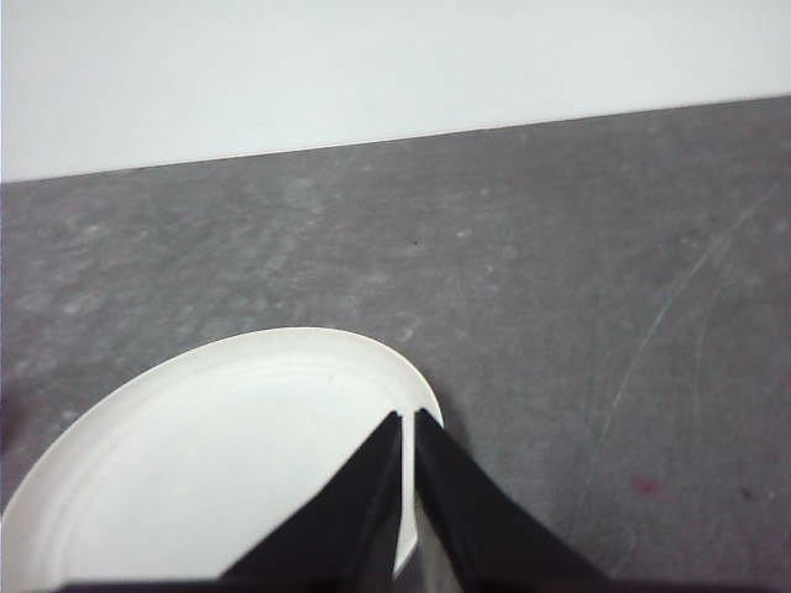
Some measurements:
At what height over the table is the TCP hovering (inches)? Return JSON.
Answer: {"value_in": 4.8}
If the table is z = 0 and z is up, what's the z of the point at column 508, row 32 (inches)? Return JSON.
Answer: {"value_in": 4.3}
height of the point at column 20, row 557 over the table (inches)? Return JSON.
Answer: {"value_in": 0.7}
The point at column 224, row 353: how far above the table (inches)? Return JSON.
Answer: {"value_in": 0.9}
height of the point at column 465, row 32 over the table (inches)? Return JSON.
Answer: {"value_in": 4.5}
